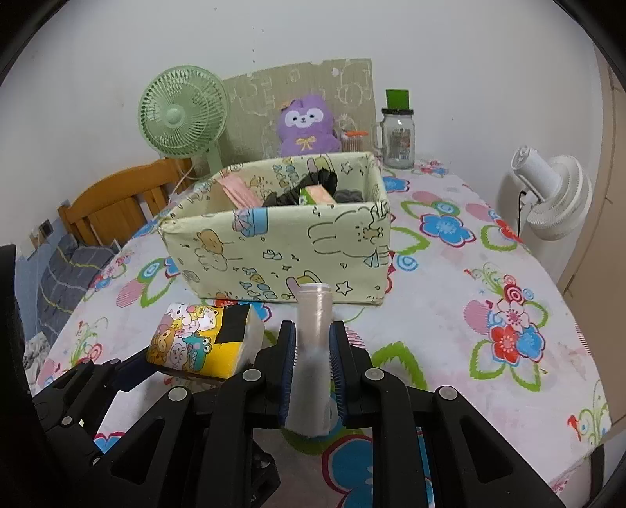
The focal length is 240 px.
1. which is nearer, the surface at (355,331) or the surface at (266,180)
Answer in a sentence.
The surface at (355,331) is closer to the camera.
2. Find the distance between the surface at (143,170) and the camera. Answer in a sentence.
It's 0.614 m away.
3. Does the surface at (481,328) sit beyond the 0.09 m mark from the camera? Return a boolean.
true
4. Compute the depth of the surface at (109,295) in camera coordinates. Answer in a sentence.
It's roughly 0.274 m from the lens.
